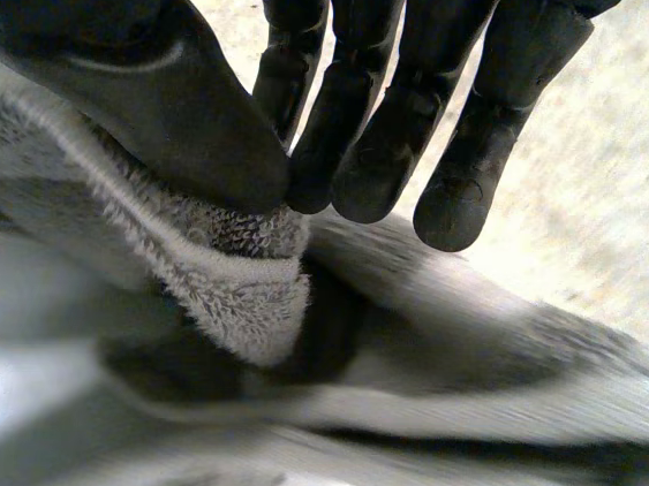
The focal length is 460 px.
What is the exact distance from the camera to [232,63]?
738 mm

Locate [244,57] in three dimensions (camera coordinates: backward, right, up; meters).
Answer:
(-0.722, -0.127, 0.297)

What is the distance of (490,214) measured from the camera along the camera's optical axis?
61.4cm

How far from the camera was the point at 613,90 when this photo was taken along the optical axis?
54.2 centimetres

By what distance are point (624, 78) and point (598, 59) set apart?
1.42 inches

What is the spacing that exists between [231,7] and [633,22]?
54.8cm

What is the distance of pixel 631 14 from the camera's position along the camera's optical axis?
52.6cm

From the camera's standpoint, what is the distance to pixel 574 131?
563 millimetres

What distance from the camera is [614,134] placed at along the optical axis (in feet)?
1.798

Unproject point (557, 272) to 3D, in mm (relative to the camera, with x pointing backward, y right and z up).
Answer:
(-594, 299, -38)

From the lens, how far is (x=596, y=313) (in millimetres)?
584

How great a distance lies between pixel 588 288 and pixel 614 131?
0.192m

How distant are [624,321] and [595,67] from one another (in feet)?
1.018

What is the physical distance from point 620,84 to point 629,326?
11.44 inches

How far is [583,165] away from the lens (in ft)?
1.853

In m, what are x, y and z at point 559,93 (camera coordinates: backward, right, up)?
(-0.563, 0.285, 0.181)

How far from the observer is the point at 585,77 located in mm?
551
